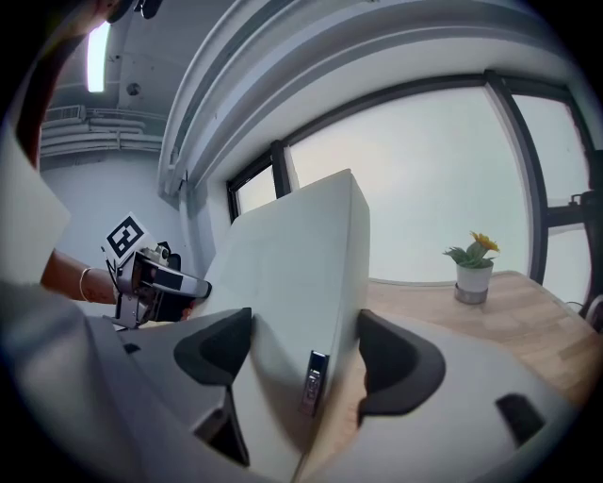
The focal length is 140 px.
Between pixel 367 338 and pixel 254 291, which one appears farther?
pixel 254 291

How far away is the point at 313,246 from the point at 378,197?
34.02 inches

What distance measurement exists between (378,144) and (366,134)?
0.358 feet

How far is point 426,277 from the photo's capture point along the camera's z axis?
66.7 centimetres

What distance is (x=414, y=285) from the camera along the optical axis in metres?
0.418

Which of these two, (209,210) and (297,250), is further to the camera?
(209,210)

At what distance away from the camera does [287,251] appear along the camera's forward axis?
0.324 feet

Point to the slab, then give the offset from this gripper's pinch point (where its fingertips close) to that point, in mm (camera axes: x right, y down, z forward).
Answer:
(302,264), offset (7, -37, -17)

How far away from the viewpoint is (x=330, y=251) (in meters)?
0.084

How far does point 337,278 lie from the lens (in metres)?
0.074

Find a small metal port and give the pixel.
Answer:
(314, 377)

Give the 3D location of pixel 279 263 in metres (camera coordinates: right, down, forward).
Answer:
(-0.017, 0.017, 0.098)

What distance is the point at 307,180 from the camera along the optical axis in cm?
107.0

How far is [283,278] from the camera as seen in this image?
0.093 m

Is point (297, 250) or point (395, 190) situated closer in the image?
point (297, 250)

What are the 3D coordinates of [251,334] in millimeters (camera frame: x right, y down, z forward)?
(-36, 65, 84)

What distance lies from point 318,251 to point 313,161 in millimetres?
1109

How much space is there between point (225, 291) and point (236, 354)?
67mm

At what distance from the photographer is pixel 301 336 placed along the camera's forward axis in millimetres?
68
